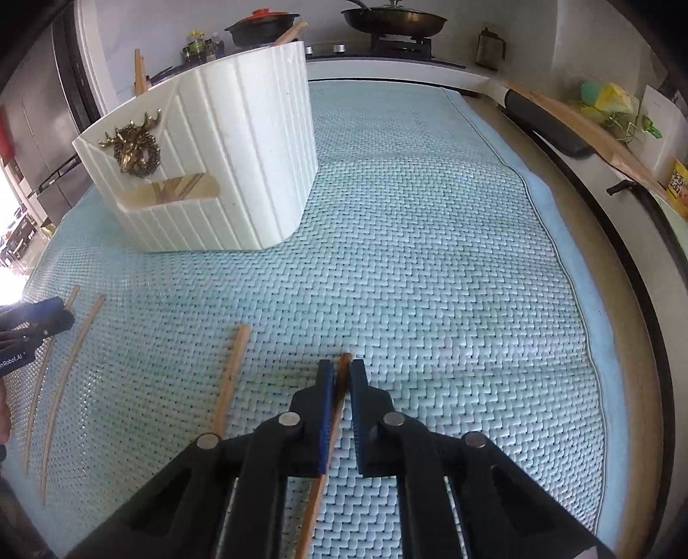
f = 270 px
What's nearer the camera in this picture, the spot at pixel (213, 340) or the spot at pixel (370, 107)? That would be the spot at pixel (213, 340).
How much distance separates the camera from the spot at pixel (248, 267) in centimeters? About 16.0 cm.
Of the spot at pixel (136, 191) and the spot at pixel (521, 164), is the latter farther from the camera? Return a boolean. True
